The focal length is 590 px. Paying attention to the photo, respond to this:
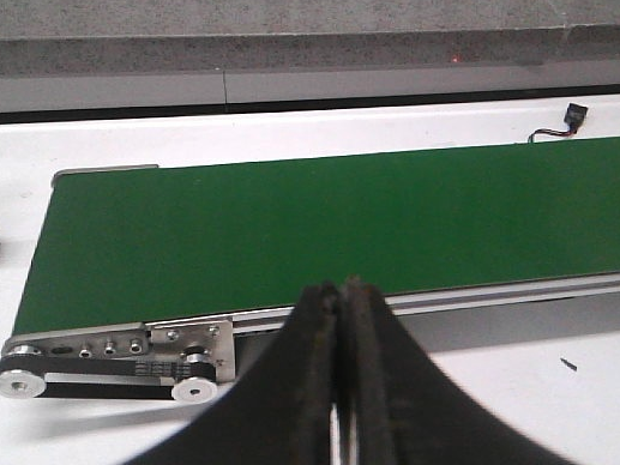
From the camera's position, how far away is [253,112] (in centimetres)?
65.7

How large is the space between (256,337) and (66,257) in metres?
0.141

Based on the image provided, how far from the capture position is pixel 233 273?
39.7 centimetres

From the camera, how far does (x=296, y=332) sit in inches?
3.71

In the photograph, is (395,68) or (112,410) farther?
(395,68)

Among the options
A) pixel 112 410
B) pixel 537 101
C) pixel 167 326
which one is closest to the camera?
pixel 167 326

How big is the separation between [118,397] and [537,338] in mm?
298

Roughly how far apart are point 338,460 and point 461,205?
0.313 metres

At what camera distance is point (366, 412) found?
0.251 feet

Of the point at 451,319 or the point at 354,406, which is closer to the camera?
the point at 354,406

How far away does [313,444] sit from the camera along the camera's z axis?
0.220ft

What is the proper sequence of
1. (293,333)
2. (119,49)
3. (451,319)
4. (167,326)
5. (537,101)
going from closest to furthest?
1. (293,333)
2. (167,326)
3. (451,319)
4. (119,49)
5. (537,101)

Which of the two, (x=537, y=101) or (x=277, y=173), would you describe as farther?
(x=537, y=101)

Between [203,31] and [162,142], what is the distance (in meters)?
0.119

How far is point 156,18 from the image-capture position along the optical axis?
59.6cm

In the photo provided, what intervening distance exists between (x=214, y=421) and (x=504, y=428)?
0.033m

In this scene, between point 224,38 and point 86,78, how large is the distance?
0.148 metres

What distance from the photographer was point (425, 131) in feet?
2.075

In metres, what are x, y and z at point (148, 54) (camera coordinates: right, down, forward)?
(-0.161, -0.177, 0.585)

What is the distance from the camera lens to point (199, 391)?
0.376 metres

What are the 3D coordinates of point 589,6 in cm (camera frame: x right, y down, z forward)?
(32.1, -25.9, 65.0)

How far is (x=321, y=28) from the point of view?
1.951 ft

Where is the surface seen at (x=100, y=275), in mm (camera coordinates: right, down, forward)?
(-136, 27, 394)
